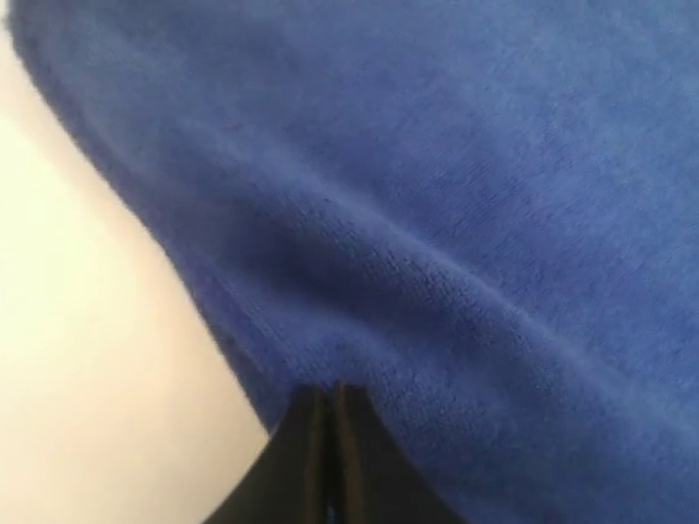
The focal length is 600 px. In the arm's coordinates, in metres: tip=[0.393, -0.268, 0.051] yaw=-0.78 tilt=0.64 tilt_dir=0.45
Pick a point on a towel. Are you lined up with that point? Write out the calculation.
Towel: pixel (482, 185)
Going straight down, the gripper lands at: (328, 430)
Gap right in the picture ≈ 0.040 m
Gap up in the picture ≈ 0.058 m
Picture right, in the arm's axes = (cos(yaw), sin(yaw)) = (cos(-0.78), sin(-0.78)) = (0.711, -0.703)
Picture up, in the arm's axes = (-sin(yaw), cos(yaw)) = (0.703, 0.711)
Move = gap right × picture right + gap up × picture up = 0.040 × (0.711, -0.703) + 0.058 × (0.703, 0.711) = (0.069, 0.013) m
Target = tip + move = (0.393, -0.268) + (0.069, 0.013) = (0.462, -0.255) m
Distance to move = √(0.069² + 0.013²) = 0.070 m
Lined up (within 0.02 m)? 0.070 ≥ 0.02, so no
